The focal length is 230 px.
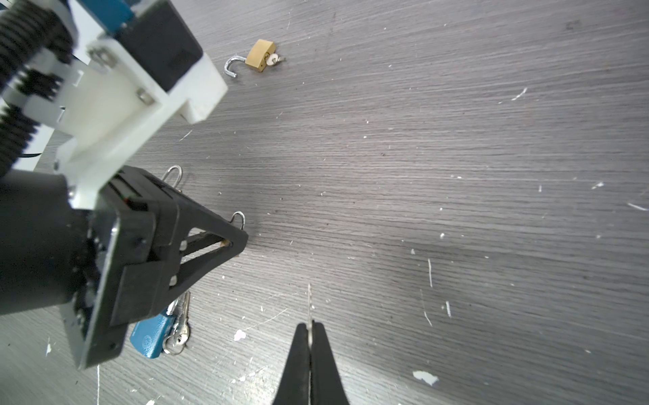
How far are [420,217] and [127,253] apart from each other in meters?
0.168

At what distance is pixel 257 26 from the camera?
1.039 feet

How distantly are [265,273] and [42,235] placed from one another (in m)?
0.134

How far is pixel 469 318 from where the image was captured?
0.446 feet

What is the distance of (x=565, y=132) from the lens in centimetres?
14.6

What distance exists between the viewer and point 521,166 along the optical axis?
149mm

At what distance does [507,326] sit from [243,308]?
0.596ft

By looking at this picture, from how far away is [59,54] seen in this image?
0.278 feet

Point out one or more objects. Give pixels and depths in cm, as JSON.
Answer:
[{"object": "thin silver key", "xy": [309, 304], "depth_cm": 16.9}, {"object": "small shackle", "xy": [238, 217], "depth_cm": 22.6}]

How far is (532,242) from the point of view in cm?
13.6

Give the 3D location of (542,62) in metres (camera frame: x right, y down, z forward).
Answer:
(0.168, -0.096, 0.164)

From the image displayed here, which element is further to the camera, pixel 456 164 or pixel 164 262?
pixel 456 164

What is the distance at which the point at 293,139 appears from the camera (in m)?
0.229

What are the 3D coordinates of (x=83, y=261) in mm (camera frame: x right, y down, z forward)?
(-97, 23, 98)

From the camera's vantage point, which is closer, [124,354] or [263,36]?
[124,354]

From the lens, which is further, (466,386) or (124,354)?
(124,354)

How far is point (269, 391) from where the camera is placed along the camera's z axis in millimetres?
166

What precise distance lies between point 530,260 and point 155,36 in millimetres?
224
